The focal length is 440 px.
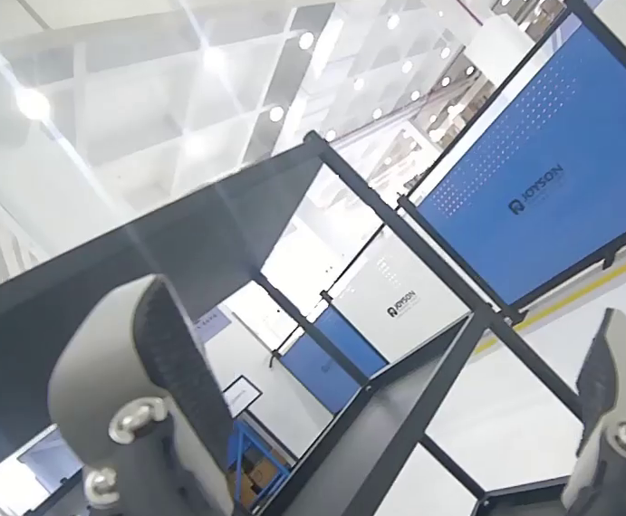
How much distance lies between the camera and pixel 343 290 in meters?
3.69

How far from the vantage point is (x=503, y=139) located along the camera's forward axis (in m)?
2.21

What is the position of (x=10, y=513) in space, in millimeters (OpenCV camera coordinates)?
(-2632, 2211, 3895)

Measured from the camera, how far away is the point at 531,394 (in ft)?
5.59

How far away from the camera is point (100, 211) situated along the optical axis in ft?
15.19

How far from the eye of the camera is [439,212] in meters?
2.67

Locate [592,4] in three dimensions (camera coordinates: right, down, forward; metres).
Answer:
(1.170, -1.089, 1.695)

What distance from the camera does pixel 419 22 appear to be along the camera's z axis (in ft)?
19.33

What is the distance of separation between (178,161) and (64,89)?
133.0 centimetres

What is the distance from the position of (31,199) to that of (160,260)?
13.657ft

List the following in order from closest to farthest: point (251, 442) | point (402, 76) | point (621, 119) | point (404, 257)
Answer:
point (621, 119), point (404, 257), point (251, 442), point (402, 76)

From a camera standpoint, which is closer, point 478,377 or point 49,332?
point 49,332

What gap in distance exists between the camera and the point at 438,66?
237.29 inches

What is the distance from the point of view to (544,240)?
2.27m

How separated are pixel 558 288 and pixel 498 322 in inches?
88.55

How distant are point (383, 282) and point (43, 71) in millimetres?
3079

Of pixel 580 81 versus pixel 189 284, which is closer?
pixel 189 284

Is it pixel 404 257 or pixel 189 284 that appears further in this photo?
pixel 404 257

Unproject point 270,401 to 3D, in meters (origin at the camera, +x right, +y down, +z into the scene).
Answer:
(-0.424, 1.433, 4.347)

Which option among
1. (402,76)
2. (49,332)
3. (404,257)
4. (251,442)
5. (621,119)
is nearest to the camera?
(49,332)

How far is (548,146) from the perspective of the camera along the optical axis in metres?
2.06

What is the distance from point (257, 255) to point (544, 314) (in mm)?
2210

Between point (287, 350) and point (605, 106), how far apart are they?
11.681ft
